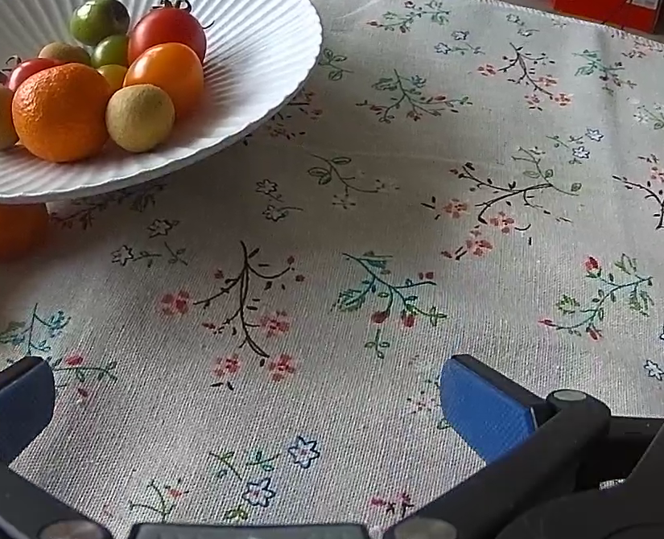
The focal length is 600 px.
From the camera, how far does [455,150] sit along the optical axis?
26.6cm

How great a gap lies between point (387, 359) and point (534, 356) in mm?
51

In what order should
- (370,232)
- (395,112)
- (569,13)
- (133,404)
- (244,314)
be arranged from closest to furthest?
1. (133,404)
2. (244,314)
3. (370,232)
4. (395,112)
5. (569,13)

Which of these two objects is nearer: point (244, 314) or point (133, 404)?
point (133, 404)

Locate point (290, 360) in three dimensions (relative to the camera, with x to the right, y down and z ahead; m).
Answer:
(-0.013, 0.029, 0.194)

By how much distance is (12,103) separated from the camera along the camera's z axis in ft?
0.702

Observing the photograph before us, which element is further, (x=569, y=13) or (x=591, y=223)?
(x=569, y=13)

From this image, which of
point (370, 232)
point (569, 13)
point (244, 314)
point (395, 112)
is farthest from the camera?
point (569, 13)

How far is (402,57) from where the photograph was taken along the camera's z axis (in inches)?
12.29

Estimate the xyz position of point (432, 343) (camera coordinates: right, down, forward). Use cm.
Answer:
(3.4, 2.5, 19.9)

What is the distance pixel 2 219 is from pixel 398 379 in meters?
0.155

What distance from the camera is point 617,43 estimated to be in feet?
1.089

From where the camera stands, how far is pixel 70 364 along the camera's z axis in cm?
18.4

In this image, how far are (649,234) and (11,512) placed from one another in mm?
249

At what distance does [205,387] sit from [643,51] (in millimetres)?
333

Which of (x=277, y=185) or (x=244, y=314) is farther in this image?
(x=277, y=185)

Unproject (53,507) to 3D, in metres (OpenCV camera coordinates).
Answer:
(-0.031, 0.028, 0.060)

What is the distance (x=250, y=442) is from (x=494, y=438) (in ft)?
0.284

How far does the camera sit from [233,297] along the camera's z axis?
0.686ft

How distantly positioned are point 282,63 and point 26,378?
0.582ft

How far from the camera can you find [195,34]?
0.248m

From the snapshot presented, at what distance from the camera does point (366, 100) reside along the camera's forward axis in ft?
0.941

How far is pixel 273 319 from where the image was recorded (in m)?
0.204
